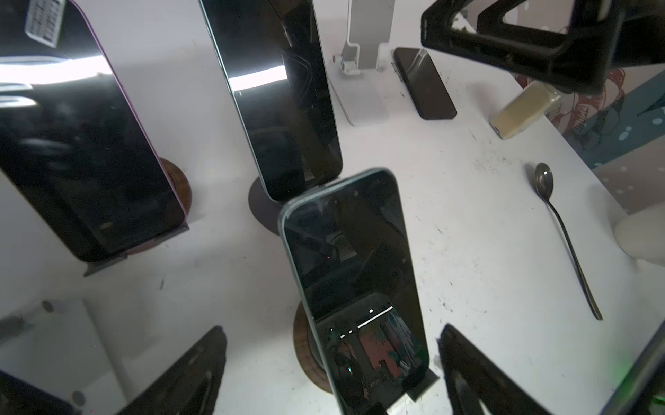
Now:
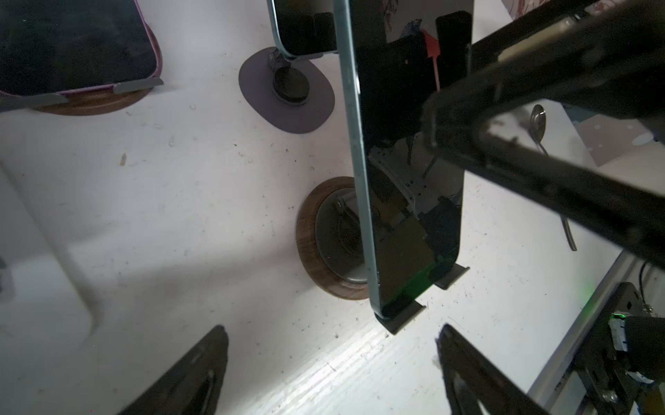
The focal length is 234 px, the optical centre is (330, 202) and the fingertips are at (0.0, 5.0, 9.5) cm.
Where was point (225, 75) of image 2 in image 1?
[238, 198]
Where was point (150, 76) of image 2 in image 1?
[180, 226]
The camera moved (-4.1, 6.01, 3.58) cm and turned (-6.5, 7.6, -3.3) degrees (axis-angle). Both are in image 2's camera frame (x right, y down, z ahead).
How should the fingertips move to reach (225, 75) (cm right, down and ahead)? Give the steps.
Same point in image 1: (238, 198)
Lens distortion: small, but non-square pixels can throw off triangulation
Depth by eye ≈ 19.2 cm
Right of the camera ≈ -8.7 cm
Down from the camera ≈ -9.8 cm
Offset = (right, down, depth) − fingertips = (-8.7, -9.8, 19.2) − (0.0, 5.0, 9.5) = (-8.7, -14.8, 9.7) cm
Between the fingers? no
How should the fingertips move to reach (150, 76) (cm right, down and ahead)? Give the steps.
Same point in image 1: (180, 226)
Lens distortion: small, but non-square pixels can throw off triangulation
Depth by eye ≈ 13.8 cm
Right of the camera ≈ -10.7 cm
Down from the camera ≈ -7.0 cm
Offset = (right, down, depth) − fingertips = (-10.7, -7.0, 13.8) − (0.0, 5.0, 9.5) = (-10.7, -12.0, 4.3) cm
Between the fingers? no
